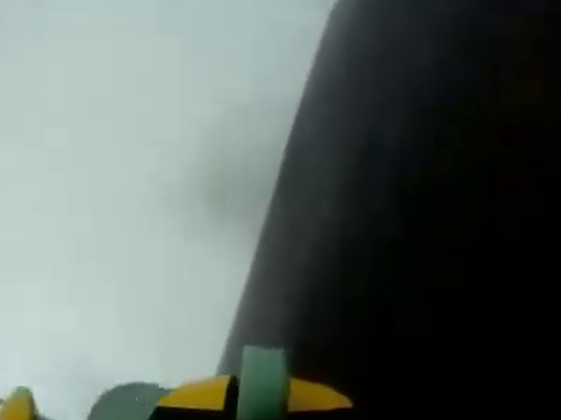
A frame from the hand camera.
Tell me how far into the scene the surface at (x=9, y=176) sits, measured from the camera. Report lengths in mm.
568 millimeters.

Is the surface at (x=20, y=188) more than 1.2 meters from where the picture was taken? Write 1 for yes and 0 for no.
0

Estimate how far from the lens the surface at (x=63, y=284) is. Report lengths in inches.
Somewhere near 26.5 inches.

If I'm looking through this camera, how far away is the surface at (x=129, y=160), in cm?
Depth: 61.1 centimeters.

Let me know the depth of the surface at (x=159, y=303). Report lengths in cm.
That's 72.1 centimeters.

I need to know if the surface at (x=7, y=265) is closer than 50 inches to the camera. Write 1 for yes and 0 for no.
1

